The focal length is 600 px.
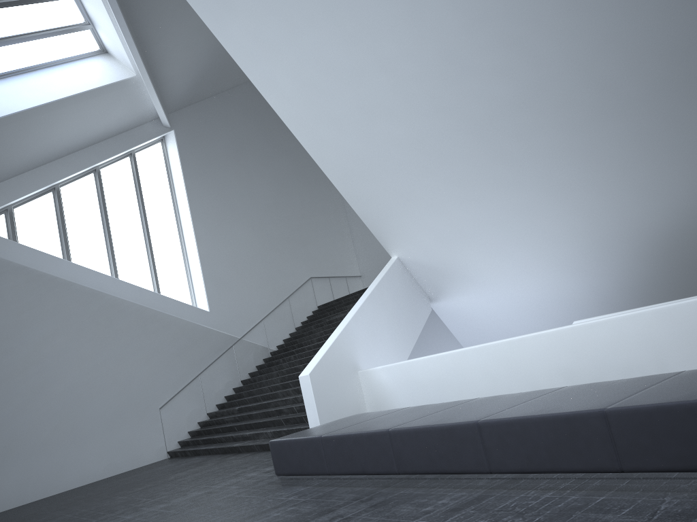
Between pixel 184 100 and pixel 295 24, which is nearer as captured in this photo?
pixel 295 24

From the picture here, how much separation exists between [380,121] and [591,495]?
8.40 metres

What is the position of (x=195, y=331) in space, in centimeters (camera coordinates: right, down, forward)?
(-440, 202, 1732)

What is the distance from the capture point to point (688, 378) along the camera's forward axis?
4664 millimetres

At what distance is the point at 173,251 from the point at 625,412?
1599cm

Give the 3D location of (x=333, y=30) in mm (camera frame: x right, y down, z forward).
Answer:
(-240, -3771, 9880)

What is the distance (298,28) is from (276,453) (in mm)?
6884

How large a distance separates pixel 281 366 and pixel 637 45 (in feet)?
40.4

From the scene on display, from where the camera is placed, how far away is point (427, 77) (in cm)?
984

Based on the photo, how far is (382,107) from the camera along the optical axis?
11.0 meters

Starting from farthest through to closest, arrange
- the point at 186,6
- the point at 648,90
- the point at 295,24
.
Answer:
the point at 186,6 → the point at 295,24 → the point at 648,90

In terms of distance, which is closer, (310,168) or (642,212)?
(642,212)

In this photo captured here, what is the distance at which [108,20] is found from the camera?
44.3ft

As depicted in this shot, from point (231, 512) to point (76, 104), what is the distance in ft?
37.4

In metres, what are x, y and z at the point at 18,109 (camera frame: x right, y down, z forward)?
(-7.06, -3.25, 12.90)

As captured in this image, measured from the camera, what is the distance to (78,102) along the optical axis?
1447 centimetres

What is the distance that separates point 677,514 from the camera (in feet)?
11.5

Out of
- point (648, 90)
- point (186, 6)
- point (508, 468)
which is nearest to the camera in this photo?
point (508, 468)

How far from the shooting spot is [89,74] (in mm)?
14902

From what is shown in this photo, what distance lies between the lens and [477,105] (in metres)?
9.88

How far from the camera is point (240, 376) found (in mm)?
18230

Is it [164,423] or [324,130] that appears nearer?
[324,130]

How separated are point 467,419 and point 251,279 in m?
15.1
